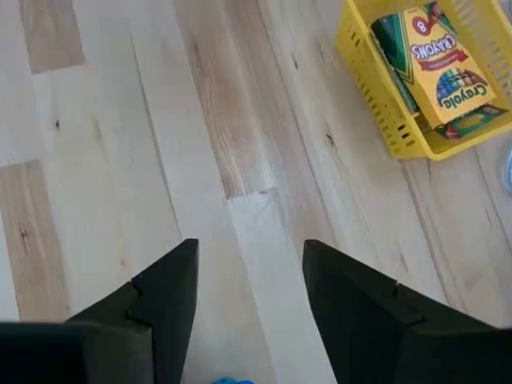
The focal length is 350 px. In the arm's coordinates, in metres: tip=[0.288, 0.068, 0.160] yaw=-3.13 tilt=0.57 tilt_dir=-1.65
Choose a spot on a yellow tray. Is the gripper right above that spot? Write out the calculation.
Yellow tray: at (488, 36)
Where the gripper would land: (219, 260)
Gap right in the picture ~ 0.216 m
Gap up in the picture ~ 0.181 m
Picture right, in the arm's axes = (cos(yaw), sin(yaw)) = (cos(-3.13), sin(-3.13)) = (-1.000, -0.012)
Picture up, in the arm's axes = (-sin(yaw), cos(yaw)) = (0.012, -1.000)
Move = gap right * picture right + gap up * picture up = 0.216 * (-1.000, -0.012) + 0.181 * (0.012, -1.000) = (-0.214, -0.184) m
New position = tip + move = (0.288, 0.068) + (-0.214, -0.184) = (0.074, -0.116) m
Distance to move = sqrt((-0.214)**2 + (-0.184)**2) = 0.282 m
Lined up (within 0.02 m)? 0.282 >= 0.02, so no
